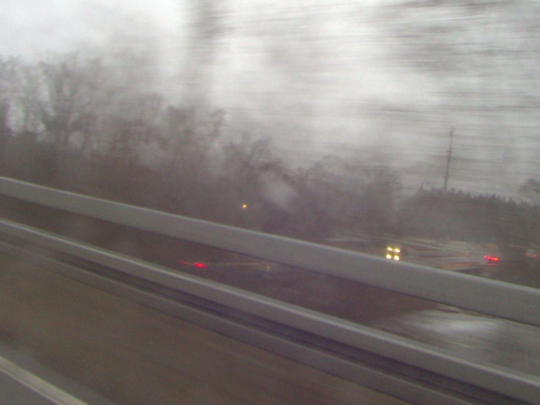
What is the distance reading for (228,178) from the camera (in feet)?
27.3

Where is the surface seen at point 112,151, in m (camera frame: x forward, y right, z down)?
(11.15, -3.55, -1.11)

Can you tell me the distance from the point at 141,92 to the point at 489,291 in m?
8.33

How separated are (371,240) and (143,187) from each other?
6.09 meters

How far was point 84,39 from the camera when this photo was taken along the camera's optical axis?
13.4m

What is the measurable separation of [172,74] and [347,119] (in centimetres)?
572

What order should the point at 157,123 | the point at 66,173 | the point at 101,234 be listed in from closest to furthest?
1. the point at 101,234
2. the point at 66,173
3. the point at 157,123

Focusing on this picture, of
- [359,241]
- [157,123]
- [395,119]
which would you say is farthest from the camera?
[157,123]

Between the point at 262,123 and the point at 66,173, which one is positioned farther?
the point at 66,173

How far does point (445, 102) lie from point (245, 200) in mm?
3241

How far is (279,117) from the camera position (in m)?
8.07

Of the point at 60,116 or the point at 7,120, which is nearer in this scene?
the point at 60,116

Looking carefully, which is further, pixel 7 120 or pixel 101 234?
pixel 7 120

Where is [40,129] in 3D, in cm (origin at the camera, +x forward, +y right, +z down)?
(1114, -515, -158)

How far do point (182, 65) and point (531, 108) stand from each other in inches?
366

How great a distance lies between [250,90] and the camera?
24.3 ft

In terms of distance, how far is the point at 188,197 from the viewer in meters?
7.97

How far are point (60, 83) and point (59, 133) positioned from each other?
3.06m

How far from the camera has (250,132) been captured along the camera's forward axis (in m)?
7.97

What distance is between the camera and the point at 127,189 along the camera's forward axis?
9.75 meters

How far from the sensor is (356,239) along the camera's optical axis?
6.46m

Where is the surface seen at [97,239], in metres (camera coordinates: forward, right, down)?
(8.94, -3.10, 0.64)

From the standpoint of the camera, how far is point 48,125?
1120 centimetres
